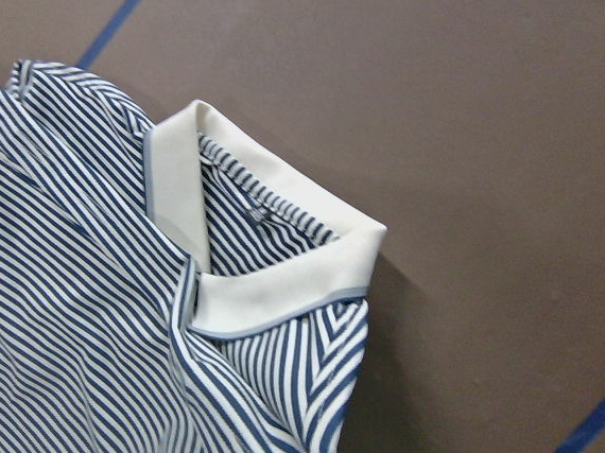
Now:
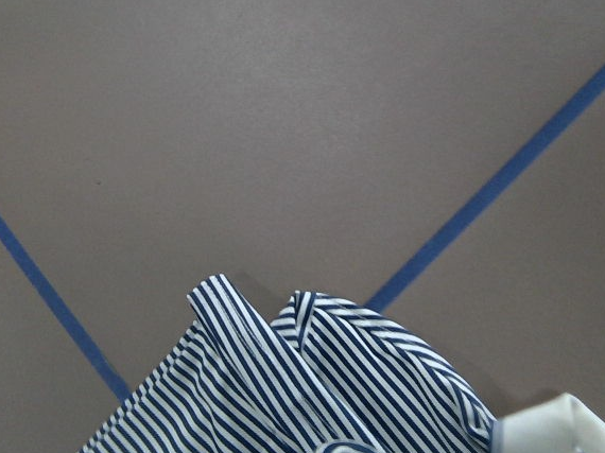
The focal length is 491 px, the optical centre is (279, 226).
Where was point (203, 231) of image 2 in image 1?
out of view
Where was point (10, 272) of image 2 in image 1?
out of view
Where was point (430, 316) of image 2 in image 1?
[110, 52]
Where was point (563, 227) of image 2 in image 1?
out of view
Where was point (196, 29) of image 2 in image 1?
out of view
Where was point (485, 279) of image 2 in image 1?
[148, 18]
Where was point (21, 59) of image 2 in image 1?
out of view
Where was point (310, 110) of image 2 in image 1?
out of view
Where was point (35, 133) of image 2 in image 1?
out of view
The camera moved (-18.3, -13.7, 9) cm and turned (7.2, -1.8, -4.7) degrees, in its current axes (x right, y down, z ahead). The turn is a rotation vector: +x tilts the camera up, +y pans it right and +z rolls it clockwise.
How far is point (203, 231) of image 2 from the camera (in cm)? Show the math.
In image 1: out of view, so can't triangulate
Estimated depth: about 31.1 cm
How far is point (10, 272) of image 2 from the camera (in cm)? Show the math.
In image 1: out of view, so can't triangulate
Estimated depth: about 33.4 cm
